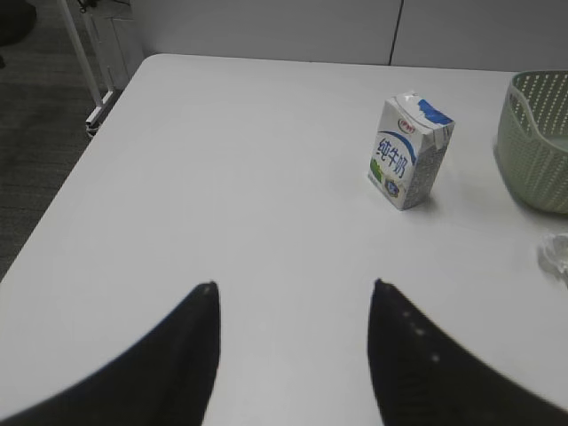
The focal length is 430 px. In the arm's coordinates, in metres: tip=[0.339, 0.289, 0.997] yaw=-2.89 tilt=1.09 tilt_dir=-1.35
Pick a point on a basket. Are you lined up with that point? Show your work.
Basket: pixel (537, 142)
Going straight down, the gripper lands: below the image
Gap right in the image ~ 0.250 m
Gap up in the image ~ 0.277 m
Image right, in the arm's axes = (cos(yaw), sin(yaw)) = (cos(-2.89), sin(-2.89)) = (-0.969, -0.249)
Image up, in the arm's axes = (-sin(yaw), cos(yaw)) = (0.249, -0.969)
Move = gap right * image right + gap up * image up = 0.250 * (-0.969, -0.249) + 0.277 * (0.249, -0.969) = (-0.173, -0.331) m
Goal = tip + move = (0.339, 0.289) + (-0.173, -0.331) = (0.166, -0.042) m
Length of the move = sqrt((-0.173)**2 + (-0.331)**2) = 0.373 m
Lined up (within 0.02 m)? 0.373 >= 0.02, so no
